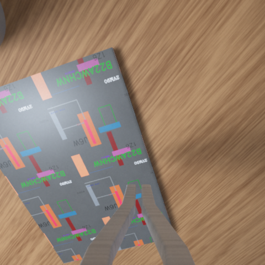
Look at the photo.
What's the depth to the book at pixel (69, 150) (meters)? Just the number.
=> 0.175
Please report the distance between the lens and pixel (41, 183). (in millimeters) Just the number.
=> 190
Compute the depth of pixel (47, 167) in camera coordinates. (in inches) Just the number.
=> 7.2
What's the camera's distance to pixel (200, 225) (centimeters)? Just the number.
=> 21.3
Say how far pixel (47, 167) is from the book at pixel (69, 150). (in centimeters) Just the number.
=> 3.5
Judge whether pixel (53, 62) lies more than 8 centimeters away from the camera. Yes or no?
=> yes
